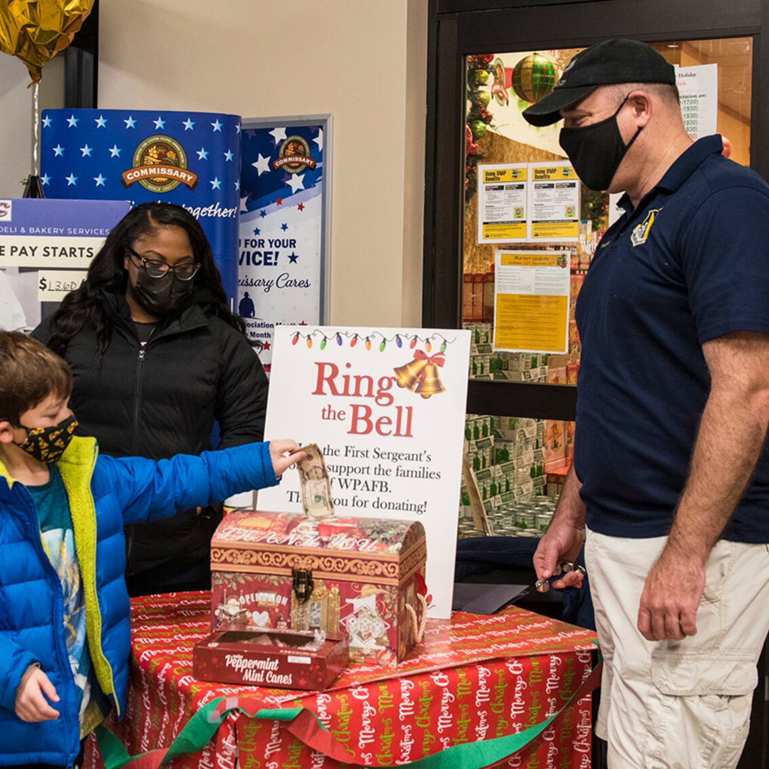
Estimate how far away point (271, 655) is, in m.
1.76
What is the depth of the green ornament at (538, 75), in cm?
310.2
